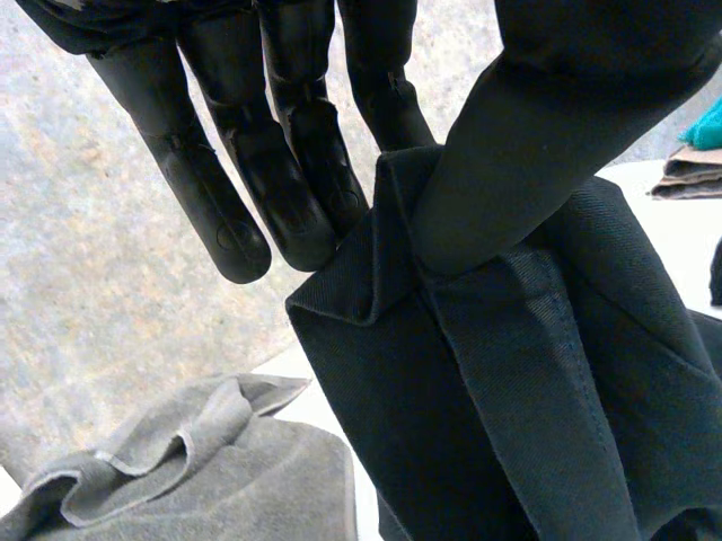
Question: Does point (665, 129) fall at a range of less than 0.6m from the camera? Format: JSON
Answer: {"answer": false}

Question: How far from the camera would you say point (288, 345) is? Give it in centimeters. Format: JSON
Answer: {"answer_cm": 77.0}

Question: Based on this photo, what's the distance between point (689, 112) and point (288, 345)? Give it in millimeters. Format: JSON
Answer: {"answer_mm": 939}

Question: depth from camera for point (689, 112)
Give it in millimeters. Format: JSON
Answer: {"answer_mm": 909}

